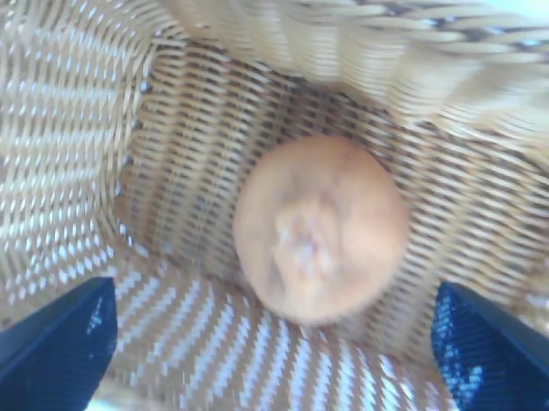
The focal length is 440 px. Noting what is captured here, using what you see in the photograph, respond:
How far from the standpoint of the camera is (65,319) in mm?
94

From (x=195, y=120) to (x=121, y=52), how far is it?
49 millimetres

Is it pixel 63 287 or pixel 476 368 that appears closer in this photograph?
pixel 476 368

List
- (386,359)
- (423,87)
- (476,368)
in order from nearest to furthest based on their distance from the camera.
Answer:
1. (476,368)
2. (423,87)
3. (386,359)

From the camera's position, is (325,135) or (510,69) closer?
(510,69)

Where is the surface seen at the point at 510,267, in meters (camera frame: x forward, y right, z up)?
(0.221, 0.117, -0.031)

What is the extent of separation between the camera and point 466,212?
221 millimetres

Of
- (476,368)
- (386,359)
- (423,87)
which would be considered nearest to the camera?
(476,368)

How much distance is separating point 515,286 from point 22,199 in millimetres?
245

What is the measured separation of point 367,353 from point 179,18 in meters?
0.200

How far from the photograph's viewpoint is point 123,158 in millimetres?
250

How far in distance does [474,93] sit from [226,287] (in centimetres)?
16.2

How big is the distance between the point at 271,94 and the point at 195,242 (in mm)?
93

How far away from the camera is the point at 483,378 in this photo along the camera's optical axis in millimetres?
99

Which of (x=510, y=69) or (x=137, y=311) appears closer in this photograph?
(x=510, y=69)

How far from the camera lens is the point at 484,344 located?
0.098 metres

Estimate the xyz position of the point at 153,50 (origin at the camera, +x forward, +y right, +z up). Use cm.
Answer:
(23.4, -6.4, 8.2)

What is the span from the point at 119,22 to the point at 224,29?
51 mm

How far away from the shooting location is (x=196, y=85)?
0.773ft

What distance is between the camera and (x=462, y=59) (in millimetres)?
142

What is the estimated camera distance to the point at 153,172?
0.818 ft

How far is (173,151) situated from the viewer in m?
0.245

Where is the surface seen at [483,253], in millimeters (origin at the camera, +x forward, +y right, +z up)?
(223, 105, -24)
